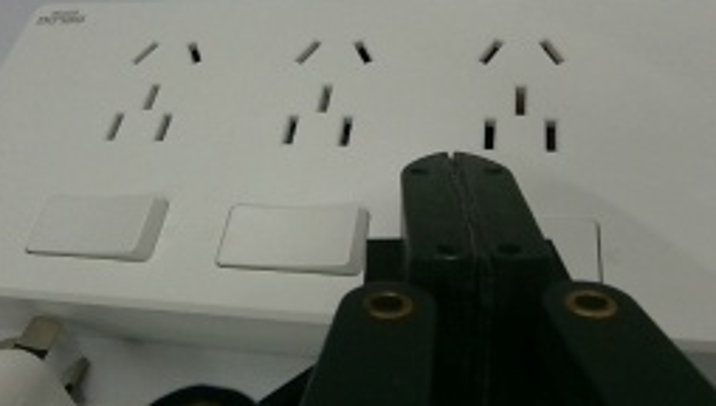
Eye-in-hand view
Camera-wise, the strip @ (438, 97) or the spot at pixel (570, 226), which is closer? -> the spot at pixel (570, 226)
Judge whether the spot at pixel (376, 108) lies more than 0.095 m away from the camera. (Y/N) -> Y
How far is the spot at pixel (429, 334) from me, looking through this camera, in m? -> approx. 0.067 m
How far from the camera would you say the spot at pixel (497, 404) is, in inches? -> approx. 3.2 in
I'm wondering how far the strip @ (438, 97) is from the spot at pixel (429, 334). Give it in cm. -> approx. 7.8 cm
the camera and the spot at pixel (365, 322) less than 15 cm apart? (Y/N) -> Y
